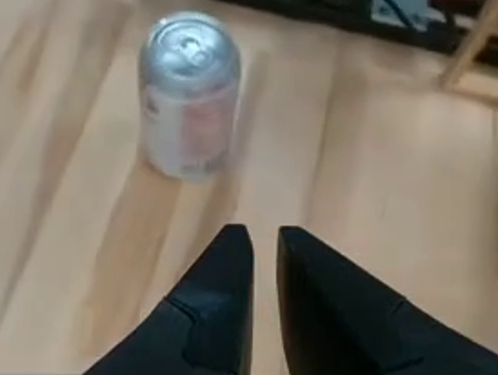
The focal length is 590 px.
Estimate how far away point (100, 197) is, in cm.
43.9
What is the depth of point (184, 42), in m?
0.364
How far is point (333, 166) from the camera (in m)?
0.467
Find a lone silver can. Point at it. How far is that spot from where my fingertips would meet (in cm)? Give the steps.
Where the fingertips would meet: pixel (277, 256), depth ≈ 10.9 cm
Lone silver can: pixel (186, 93), depth ≈ 35.4 cm
Forward = object depth − fingertip depth = 35.4 − 10.9 = 24.5 cm
Right of the fingertips ≈ -3.1 cm
Down from the fingertips ≈ -5.5 cm
Total distance = √(forward² + right² + down²) = √(24.5² + (-3.1)² + (-5.5)²) = 25.3 cm
